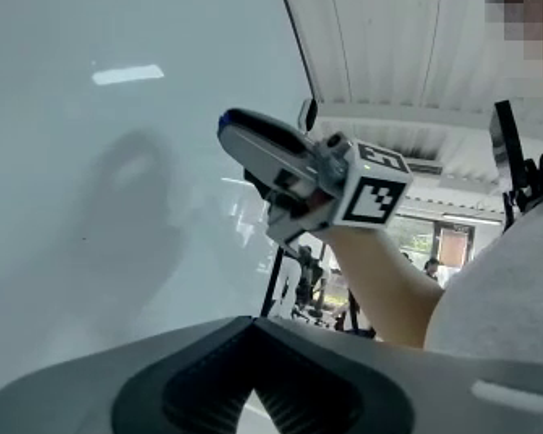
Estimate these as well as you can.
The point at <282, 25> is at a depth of 19.3 inches.
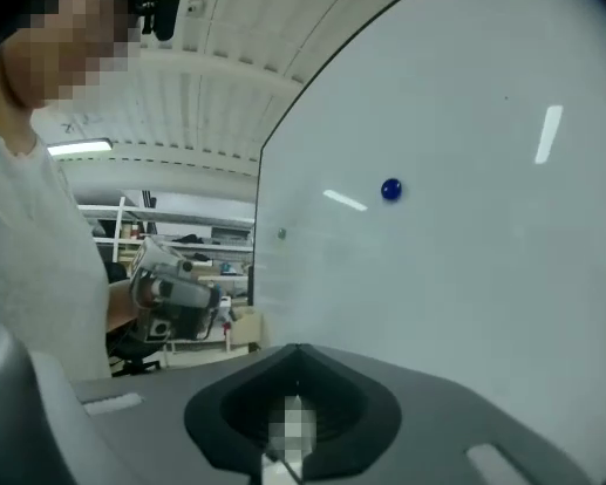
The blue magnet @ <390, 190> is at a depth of 8.1 inches.
